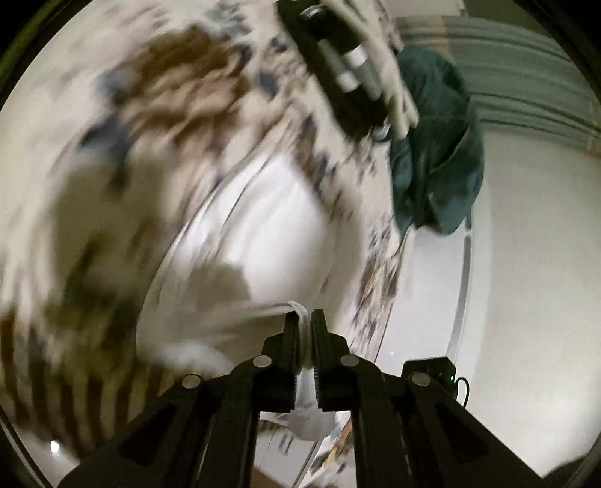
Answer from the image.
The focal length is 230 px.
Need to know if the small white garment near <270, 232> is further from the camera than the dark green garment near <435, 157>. No.
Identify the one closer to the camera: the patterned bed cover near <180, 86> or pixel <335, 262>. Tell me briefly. The patterned bed cover near <180, 86>, I think.
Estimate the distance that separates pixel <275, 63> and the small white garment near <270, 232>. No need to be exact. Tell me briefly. Just about 24 cm.
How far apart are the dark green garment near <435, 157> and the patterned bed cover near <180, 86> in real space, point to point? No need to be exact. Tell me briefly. Straight line: 86 cm.
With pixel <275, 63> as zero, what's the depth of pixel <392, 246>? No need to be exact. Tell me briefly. Around 54 cm deeper.
